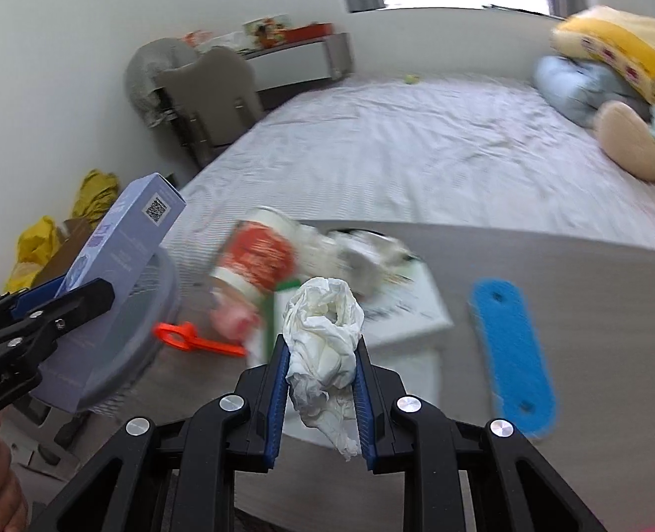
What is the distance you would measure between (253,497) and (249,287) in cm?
17.1

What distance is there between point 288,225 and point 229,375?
0.144 meters

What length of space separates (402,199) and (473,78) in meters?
1.154

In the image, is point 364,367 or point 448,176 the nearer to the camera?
point 364,367

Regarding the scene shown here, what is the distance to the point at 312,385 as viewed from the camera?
3.90 inches

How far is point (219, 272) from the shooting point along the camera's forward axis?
0.850 feet

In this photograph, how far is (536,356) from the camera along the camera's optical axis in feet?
0.612

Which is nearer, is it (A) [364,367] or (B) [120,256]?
(A) [364,367]

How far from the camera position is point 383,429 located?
0.220 feet

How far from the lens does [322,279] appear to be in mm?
133

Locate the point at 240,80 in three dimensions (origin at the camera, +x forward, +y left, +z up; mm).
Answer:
(1046, 349, 761)

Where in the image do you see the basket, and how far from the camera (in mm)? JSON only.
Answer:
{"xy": [137, 335], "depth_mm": 260}

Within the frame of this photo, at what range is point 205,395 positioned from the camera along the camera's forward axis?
230mm

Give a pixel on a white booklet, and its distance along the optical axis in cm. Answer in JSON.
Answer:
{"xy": [406, 319], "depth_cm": 21.1}

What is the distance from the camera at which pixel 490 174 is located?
0.543 m

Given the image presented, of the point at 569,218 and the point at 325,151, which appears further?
the point at 325,151

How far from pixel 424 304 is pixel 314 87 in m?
1.470

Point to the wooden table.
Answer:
(592, 284)

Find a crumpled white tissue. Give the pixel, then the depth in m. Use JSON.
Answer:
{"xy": [325, 335], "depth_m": 0.107}

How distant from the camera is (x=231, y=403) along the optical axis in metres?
0.072

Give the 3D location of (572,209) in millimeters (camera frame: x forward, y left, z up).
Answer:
(428, -458, 109)
